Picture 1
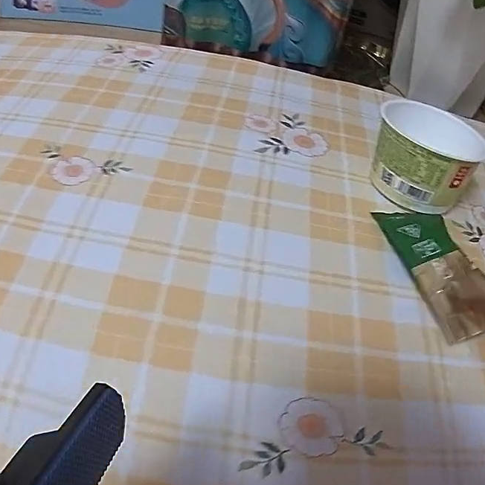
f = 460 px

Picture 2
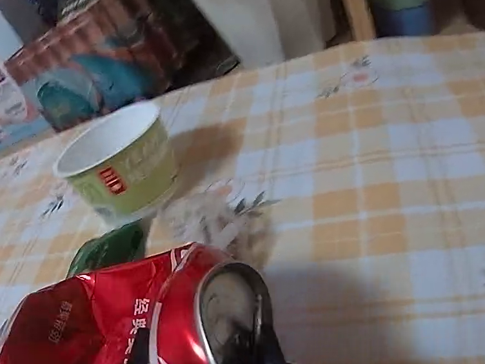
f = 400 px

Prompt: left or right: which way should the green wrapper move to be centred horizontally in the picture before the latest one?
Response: Left

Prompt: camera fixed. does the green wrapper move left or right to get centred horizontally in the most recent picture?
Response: Right

